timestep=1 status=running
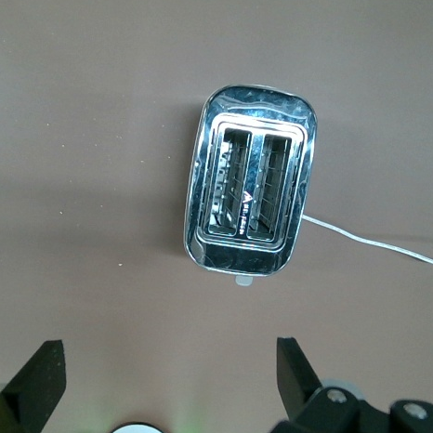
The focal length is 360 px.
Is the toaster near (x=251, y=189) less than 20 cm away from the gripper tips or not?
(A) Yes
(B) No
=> (B)
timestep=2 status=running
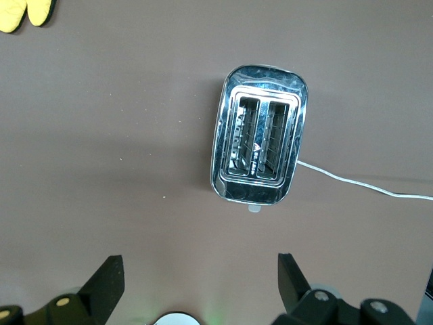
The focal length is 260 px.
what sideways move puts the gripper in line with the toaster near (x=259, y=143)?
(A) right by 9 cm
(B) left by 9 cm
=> (A)
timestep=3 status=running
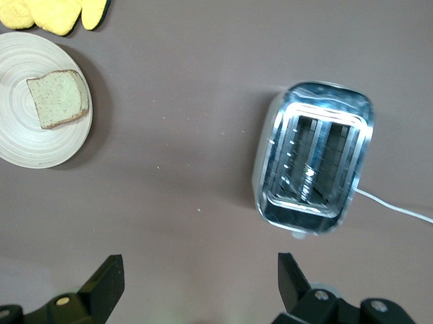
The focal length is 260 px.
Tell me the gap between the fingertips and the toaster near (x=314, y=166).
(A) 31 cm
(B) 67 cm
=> (A)
